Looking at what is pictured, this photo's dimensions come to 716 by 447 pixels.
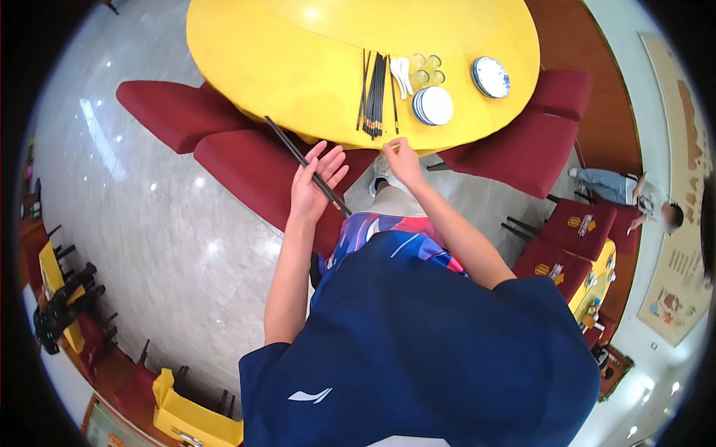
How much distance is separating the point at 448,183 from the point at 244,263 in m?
1.514

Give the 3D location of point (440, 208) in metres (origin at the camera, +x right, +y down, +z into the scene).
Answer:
(0.141, -0.041, 0.446)

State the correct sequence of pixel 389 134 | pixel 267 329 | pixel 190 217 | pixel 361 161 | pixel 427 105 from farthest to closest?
pixel 190 217 → pixel 361 161 → pixel 389 134 → pixel 427 105 → pixel 267 329

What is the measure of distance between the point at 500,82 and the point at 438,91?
1.068ft

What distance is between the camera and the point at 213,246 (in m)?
1.307

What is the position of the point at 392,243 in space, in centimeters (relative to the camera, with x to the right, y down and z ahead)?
(3.6, 2.5, 37.5)

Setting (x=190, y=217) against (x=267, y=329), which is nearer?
(x=267, y=329)

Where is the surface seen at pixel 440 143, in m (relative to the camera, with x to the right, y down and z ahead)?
(0.229, -0.278, 0.684)

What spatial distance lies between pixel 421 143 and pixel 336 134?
0.850 feet

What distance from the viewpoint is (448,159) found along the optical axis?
40.77 inches

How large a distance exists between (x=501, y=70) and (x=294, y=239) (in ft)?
2.911

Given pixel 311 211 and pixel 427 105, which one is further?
pixel 427 105

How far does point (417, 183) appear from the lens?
1.546 feet

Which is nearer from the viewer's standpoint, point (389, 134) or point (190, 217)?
point (389, 134)

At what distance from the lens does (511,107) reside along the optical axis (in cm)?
67.9

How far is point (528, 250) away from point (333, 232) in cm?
162.7

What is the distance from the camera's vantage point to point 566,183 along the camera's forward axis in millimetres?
1830

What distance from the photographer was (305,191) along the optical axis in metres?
0.400

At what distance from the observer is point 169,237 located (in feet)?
3.973

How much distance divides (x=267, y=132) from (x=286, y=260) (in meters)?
0.354

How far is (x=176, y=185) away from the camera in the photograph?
1.126 metres

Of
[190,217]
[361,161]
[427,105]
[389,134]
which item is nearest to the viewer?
[427,105]

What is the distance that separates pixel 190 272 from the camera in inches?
51.59
